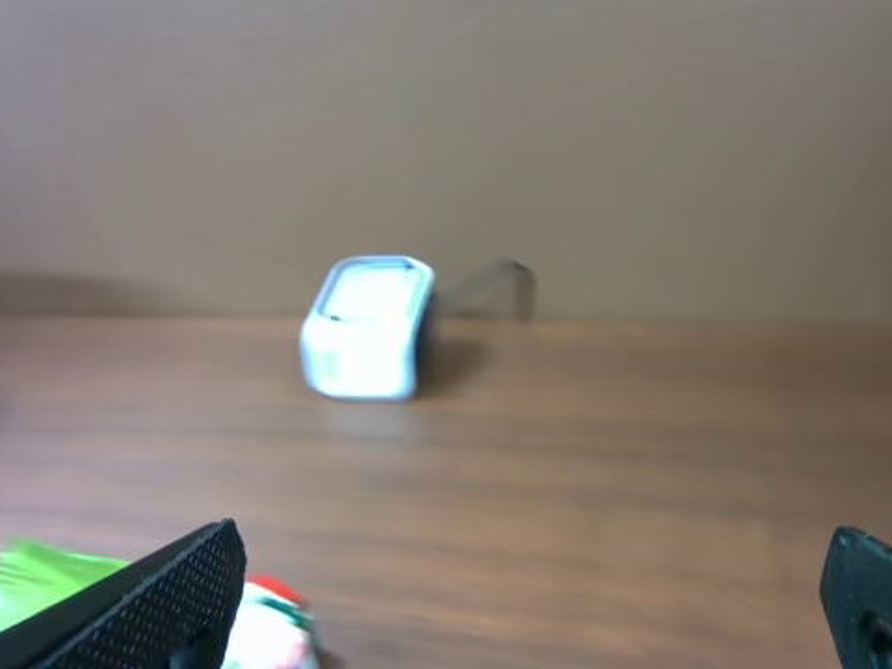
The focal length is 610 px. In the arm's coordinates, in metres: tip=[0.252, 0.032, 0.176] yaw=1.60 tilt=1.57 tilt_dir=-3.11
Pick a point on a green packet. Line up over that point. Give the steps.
Green packet: at (32, 575)
Going straight down, the gripper lands: below the picture
Error right in the picture ≈ -0.285 m
Error up in the picture ≈ 0.169 m
Picture right, in the arm's axes = (cos(yaw), sin(yaw)) = (cos(1.60), sin(1.60)) = (-0.029, 1.000)
Picture up, in the arm's axes = (-sin(yaw), cos(yaw)) = (-1.000, -0.029)
Move = error right × picture right + error up × picture up = -0.285 × (-0.029, 1.000) + 0.169 × (-1.000, -0.029) = (-0.161, -0.290) m
Target = tip + move = (0.252, 0.032) + (-0.161, -0.290) = (0.091, -0.258) m
Length of the move = √((-0.161)² + (-0.290)²) = 0.332 m
Lined up to begin with (within 0.02 m)? 0.332 ≥ 0.02, so no
